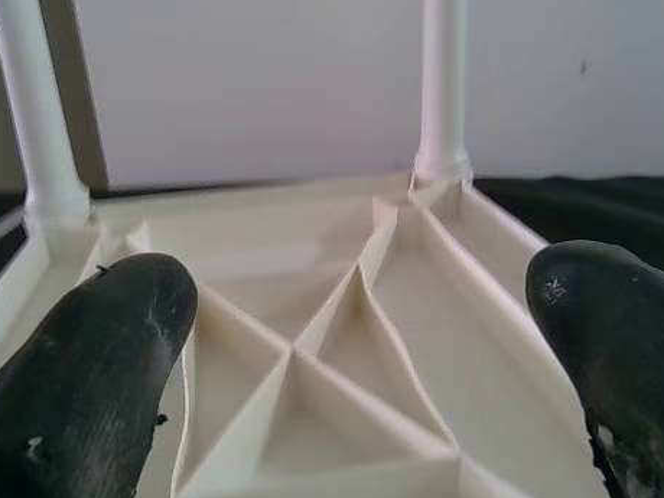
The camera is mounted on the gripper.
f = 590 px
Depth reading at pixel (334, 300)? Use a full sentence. The distance from the camera to pixel (334, 300) comes out to 0.327 metres.
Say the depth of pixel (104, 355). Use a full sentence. The camera sees pixel (104, 355) at a depth of 0.069 metres.
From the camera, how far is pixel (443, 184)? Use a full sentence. Pixel (443, 184) sits 0.490 metres from the camera.
